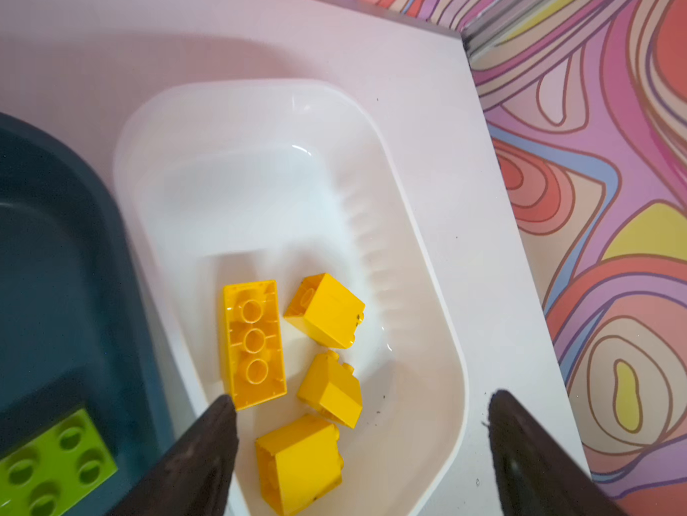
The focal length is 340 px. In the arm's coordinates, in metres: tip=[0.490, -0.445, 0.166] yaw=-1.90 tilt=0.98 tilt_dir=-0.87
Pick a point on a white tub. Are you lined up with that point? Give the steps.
White tub: pixel (265, 189)
Spot straight below the gripper: (212, 381)
Error right in the image ≈ 0.022 m
Error up in the image ≈ 0.119 m
Image right, in the arm's axes = (cos(yaw), sin(yaw)) = (cos(-1.90), sin(-1.90)) = (-0.323, -0.946)
Image up, in the arm's axes = (-sin(yaw), cos(yaw)) = (0.946, -0.323)
Move = error right × image right + error up × image up = 0.022 × (-0.323, -0.946) + 0.119 × (0.946, -0.323) = (0.105, -0.059) m
Target = tip + move = (0.490, -0.445) + (0.105, -0.059) = (0.595, -0.504) m
Length of the move = √(0.105² + (-0.059)²) = 0.120 m
Lined up (within 0.02 m)? 0.120 ≥ 0.02, so no
